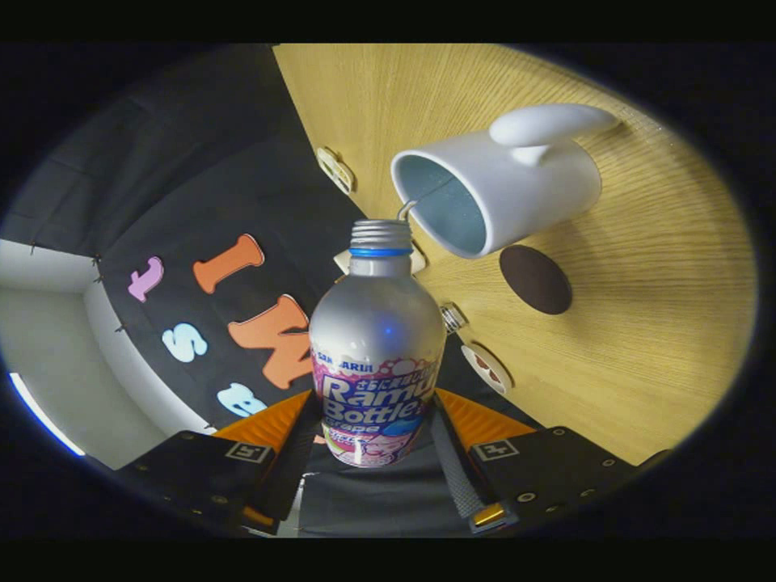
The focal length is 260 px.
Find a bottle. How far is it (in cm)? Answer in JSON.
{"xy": [377, 324], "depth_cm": 10.1}
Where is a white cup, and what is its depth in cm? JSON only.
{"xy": [503, 180], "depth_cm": 8.3}
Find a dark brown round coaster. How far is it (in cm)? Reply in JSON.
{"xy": [532, 273], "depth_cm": 23.4}
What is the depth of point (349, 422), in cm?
11.6
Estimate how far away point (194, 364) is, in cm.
93.8
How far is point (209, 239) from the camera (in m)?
0.852
